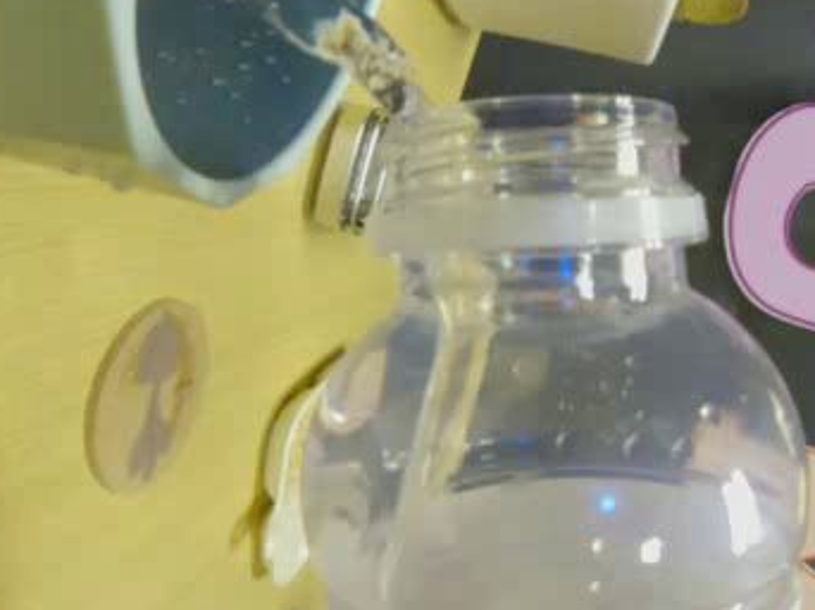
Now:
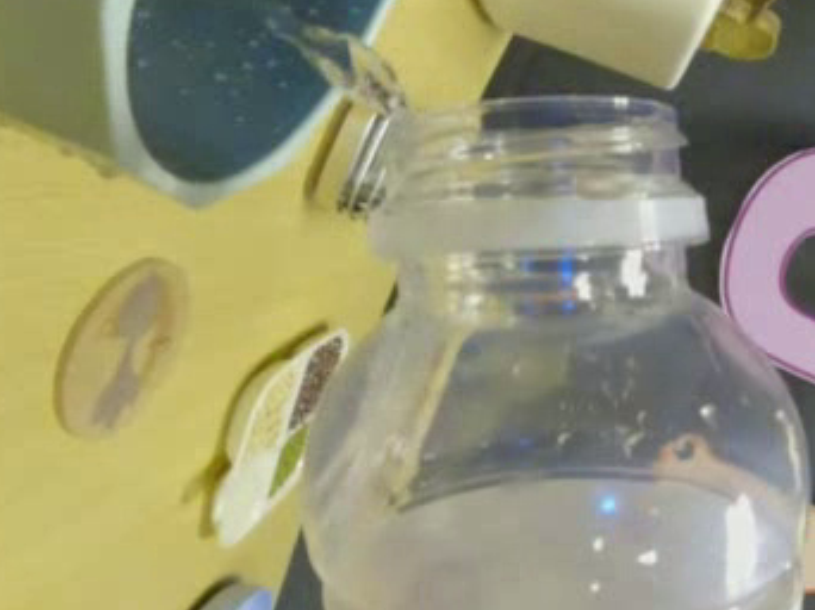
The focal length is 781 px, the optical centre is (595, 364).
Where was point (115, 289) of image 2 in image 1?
[131, 334]
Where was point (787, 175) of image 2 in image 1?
[777, 132]
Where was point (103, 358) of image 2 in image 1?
[130, 407]
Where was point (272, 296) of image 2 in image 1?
[289, 323]
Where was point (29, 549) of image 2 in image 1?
out of view
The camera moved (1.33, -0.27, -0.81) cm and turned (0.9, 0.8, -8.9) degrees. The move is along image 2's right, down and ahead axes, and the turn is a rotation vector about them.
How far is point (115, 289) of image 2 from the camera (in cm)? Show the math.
In image 1: (131, 334)
Lens distortion: too large to triangulate
Depth ≈ 26.0 cm
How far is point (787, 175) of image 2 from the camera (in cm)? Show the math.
In image 1: (777, 132)
Lens distortion: too large to triangulate
Depth ≈ 83.2 cm
